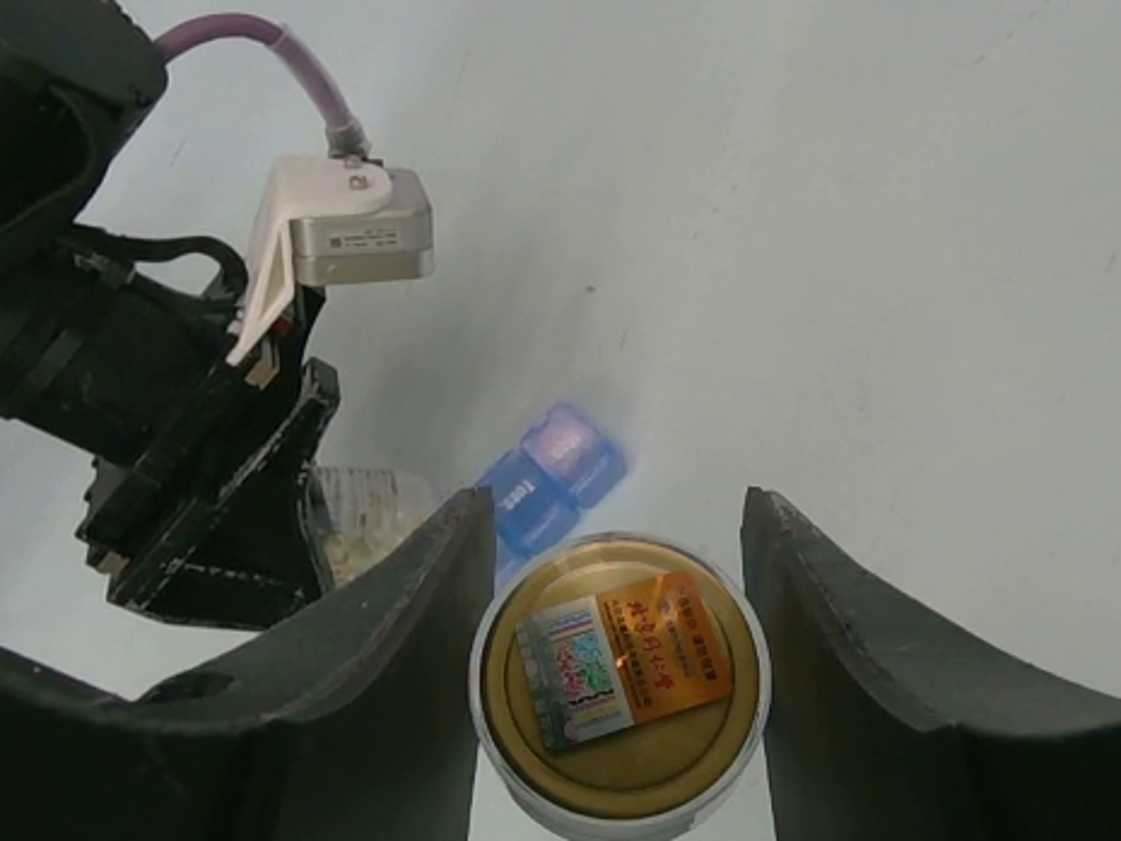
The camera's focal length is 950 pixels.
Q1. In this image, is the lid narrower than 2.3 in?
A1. yes

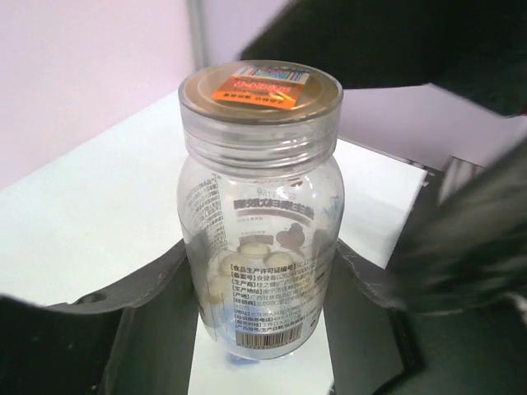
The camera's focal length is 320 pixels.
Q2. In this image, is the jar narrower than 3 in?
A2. yes

